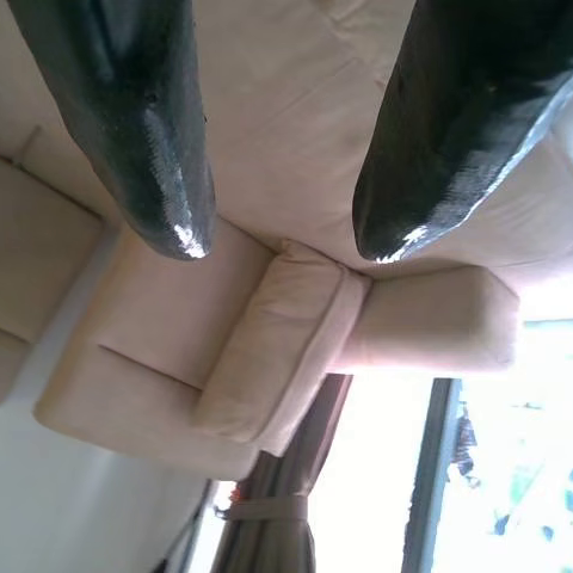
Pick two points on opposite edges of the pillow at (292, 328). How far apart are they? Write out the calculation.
Actual size ≈ 48.0 cm
Edges: (233, 439), (329, 259)
Size in the image = sqrt((329 - 233)^2 + (439 - 259)^2) = 204 px
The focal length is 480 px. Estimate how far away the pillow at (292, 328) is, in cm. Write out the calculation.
Depth = focal length * actual size / size in the image = 480 * 48.0 / 204 = 112.9 cm
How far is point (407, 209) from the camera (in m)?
0.078
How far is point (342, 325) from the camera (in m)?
1.150
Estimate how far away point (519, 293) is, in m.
1.044
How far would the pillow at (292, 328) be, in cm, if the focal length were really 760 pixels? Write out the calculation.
Depth = focal length * actual size / size in the image = 760 * 48.0 / 204 = 178.8 cm
